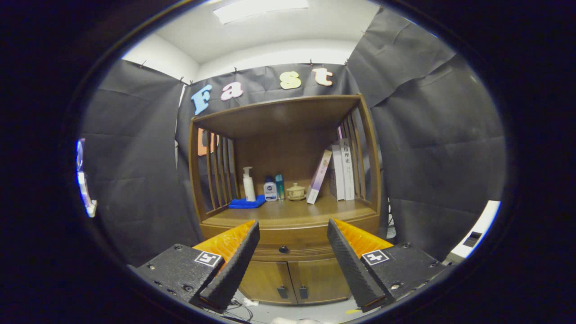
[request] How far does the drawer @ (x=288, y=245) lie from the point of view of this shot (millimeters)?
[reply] 335 millimeters
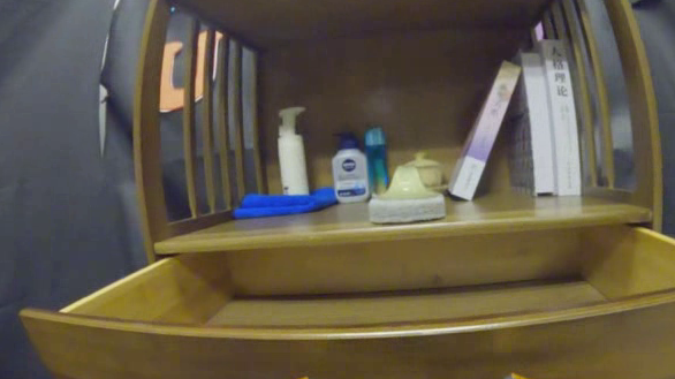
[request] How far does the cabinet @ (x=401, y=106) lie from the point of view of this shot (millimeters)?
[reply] 650 millimeters
